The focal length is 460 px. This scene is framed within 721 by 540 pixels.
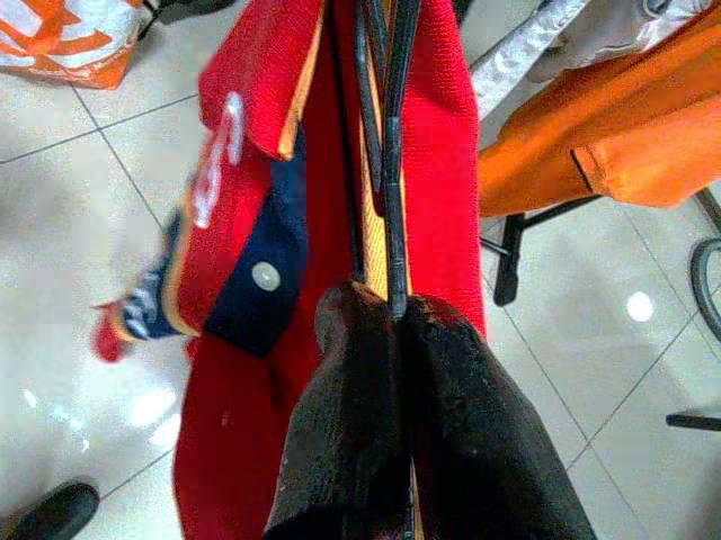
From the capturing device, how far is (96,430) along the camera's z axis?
671 millimetres

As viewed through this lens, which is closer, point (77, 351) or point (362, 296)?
point (362, 296)

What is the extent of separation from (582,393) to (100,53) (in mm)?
1138

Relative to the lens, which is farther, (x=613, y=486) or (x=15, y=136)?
(x=613, y=486)

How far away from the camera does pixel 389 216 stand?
0.100 m

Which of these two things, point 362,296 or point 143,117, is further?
point 143,117

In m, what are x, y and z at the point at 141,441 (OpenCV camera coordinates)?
(-0.332, 0.269, 0.686)

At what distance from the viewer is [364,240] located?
0.375ft

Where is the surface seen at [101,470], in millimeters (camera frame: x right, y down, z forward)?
(-379, 302, 662)

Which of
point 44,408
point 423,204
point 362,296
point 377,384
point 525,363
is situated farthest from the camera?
point 525,363

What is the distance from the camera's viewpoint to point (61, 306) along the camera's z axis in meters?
0.696

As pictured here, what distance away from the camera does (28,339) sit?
672mm

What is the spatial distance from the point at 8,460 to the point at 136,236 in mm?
363

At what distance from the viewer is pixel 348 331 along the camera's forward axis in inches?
3.01

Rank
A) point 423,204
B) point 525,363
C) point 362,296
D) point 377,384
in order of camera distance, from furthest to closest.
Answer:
point 525,363
point 423,204
point 362,296
point 377,384

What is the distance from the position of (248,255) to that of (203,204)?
39mm

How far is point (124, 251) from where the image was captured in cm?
74.6

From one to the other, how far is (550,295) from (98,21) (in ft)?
3.268

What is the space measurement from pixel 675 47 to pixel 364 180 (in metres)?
0.486

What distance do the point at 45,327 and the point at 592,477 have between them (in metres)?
1.071

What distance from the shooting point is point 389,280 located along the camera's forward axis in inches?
3.74

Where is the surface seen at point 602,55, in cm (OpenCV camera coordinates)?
(25.8, -22.3, 48.0)

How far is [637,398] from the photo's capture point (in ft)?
3.451
